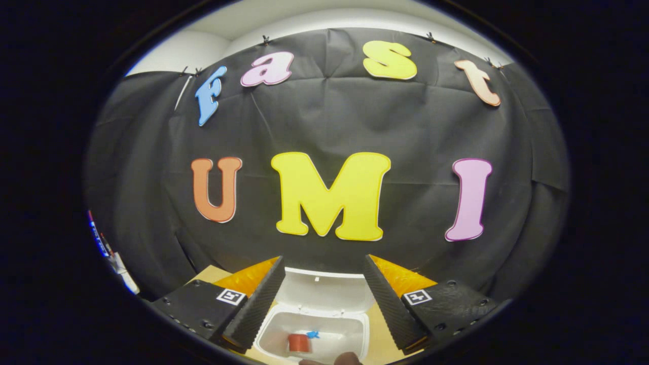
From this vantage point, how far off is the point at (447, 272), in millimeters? Maybe 426 mm.
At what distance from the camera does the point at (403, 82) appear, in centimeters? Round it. The depth is 37 cm.
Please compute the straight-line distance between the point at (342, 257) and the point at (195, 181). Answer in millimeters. Estimated: 707 mm.
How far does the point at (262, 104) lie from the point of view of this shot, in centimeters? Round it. 47 cm or so.
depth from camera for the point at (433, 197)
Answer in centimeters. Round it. 40 cm.
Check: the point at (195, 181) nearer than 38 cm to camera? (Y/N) N
